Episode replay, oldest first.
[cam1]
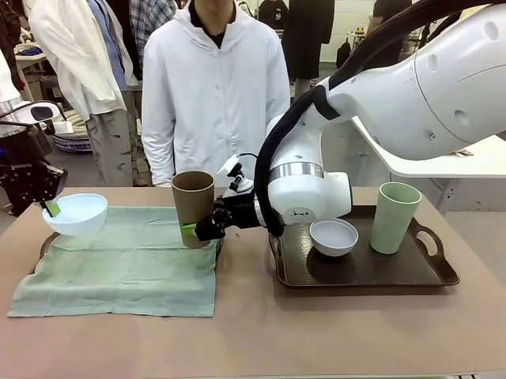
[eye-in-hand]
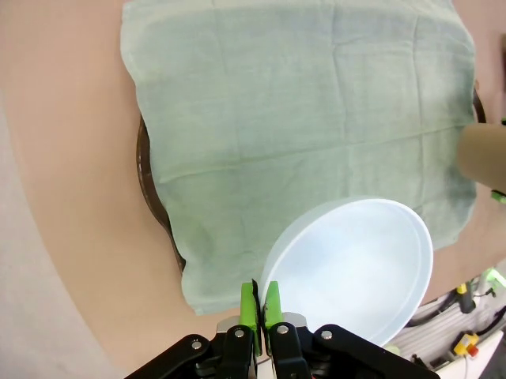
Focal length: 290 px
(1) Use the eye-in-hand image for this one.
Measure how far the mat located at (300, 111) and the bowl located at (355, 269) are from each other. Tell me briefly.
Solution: Around 17.1 cm.
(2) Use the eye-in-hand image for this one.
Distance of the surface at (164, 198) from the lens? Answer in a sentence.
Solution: The surface at (164, 198) sits about 28.0 cm away.
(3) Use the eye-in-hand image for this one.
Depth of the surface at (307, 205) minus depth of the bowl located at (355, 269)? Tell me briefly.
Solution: By about 15.3 cm.
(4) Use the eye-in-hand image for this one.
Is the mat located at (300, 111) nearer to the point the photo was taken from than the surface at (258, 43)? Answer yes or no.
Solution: No.
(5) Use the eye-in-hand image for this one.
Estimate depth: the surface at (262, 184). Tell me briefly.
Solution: Around 29.3 cm.
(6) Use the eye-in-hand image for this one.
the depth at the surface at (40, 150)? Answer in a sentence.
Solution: I'd say 23.5 cm.
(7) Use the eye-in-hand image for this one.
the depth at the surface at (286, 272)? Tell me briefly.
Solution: About 15.6 cm.
